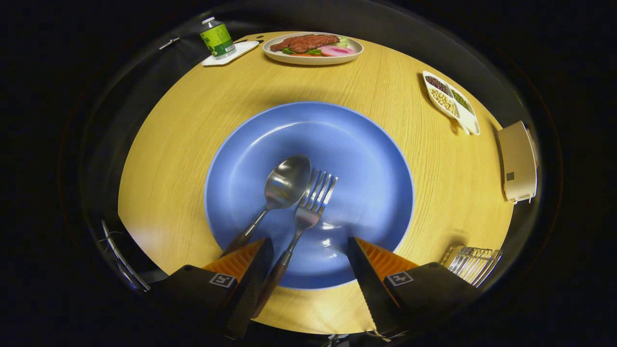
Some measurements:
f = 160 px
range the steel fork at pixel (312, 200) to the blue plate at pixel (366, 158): 8 cm
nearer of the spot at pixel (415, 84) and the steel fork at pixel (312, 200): the steel fork at pixel (312, 200)
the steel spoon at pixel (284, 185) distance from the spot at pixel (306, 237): 6 cm
